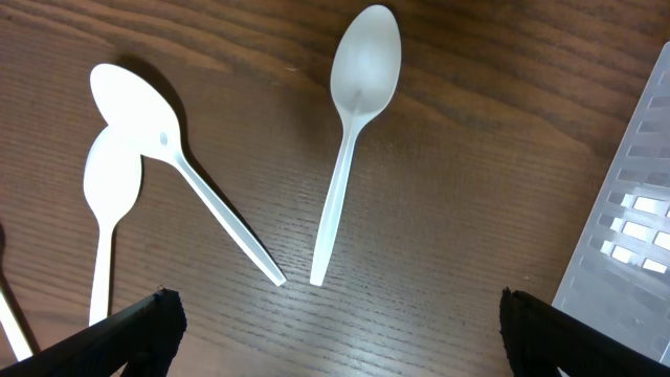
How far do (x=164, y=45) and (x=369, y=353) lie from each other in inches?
9.30

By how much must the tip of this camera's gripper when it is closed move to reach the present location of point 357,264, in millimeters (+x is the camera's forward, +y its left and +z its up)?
(124, -14, -15)

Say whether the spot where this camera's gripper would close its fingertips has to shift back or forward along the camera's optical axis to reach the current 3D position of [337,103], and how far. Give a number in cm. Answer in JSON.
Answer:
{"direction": "forward", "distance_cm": 10.0}

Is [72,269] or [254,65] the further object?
[72,269]

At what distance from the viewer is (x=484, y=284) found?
0.217 metres

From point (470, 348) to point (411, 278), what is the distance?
63mm

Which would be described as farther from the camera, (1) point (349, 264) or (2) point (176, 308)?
(1) point (349, 264)

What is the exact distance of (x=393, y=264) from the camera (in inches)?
8.59

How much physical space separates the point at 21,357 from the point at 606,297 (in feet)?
1.244

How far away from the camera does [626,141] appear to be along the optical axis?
0.196 m

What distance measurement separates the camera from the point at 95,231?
22.6 cm

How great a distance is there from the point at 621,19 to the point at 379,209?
0.173m

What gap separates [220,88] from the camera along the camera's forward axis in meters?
0.207

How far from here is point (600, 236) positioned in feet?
0.641

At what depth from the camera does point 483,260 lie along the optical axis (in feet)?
0.703

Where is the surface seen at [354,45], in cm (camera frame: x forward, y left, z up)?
(18.6, -0.9, 7.9)

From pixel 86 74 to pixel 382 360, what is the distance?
0.266m

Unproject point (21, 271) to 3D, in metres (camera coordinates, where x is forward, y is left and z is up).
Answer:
(0.234, 0.220, -0.057)

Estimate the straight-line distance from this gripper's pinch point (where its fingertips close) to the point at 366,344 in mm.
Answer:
151

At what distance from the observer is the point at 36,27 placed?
20.7 centimetres

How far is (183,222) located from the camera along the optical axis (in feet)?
0.728

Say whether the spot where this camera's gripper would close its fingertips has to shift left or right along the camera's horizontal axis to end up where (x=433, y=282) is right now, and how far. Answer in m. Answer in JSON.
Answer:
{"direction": "right", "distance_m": 0.063}

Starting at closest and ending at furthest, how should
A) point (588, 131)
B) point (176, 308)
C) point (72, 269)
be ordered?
point (176, 308)
point (588, 131)
point (72, 269)

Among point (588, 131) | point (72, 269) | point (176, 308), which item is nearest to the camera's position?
point (176, 308)

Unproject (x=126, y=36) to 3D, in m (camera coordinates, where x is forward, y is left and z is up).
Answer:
(0.205, 0.129, 0.094)

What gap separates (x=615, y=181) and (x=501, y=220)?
0.217 feet
